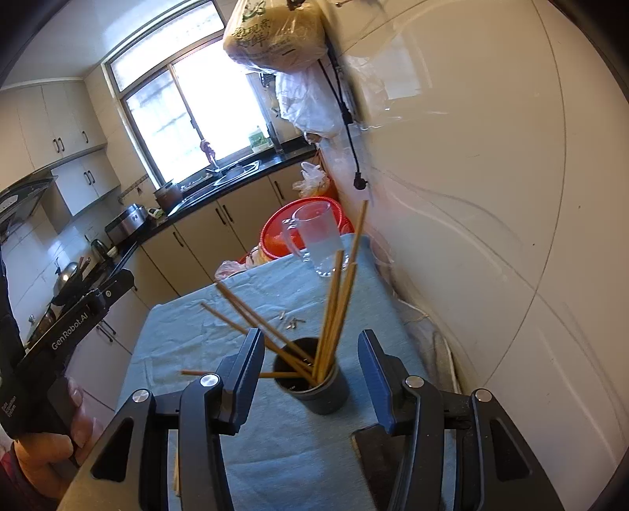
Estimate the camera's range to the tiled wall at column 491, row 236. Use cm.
22.5
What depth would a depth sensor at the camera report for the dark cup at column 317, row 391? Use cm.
25.1
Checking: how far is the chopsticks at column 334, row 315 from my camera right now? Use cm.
25.6
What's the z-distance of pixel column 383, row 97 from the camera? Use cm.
32.0
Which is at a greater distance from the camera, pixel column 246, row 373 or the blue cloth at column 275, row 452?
blue cloth at column 275, row 452
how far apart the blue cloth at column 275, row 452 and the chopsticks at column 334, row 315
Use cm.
23.1
